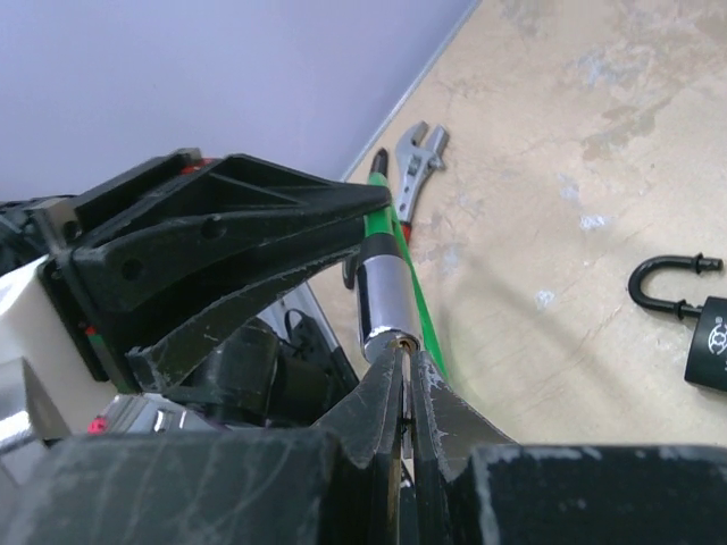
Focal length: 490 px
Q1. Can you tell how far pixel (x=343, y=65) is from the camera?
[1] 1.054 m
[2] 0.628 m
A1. [2] 0.628 m

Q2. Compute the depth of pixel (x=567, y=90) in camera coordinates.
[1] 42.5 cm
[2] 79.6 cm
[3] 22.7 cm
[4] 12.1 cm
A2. [1] 42.5 cm

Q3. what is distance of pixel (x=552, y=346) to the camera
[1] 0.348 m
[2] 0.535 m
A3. [1] 0.348 m

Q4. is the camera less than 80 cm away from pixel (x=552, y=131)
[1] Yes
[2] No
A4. [1] Yes

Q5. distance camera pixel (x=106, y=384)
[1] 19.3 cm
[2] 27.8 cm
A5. [1] 19.3 cm

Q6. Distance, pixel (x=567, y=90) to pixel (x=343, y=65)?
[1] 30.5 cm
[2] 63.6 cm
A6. [1] 30.5 cm

